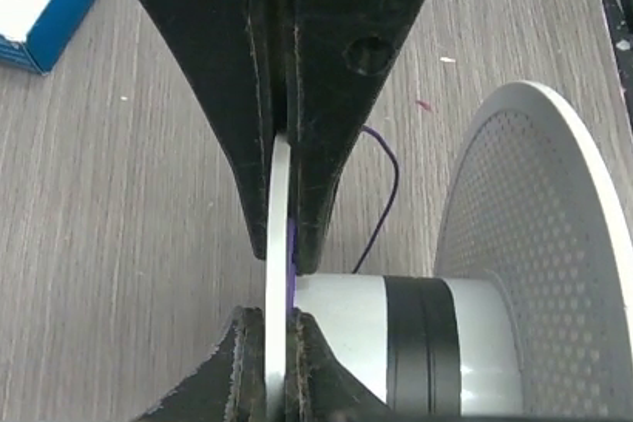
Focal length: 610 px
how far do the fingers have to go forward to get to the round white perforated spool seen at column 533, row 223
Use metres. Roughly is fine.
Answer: 0.02
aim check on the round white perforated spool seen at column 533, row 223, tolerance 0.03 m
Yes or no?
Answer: no
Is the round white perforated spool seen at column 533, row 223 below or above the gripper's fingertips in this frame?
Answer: above
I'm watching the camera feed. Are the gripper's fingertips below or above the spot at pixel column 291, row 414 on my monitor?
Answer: above
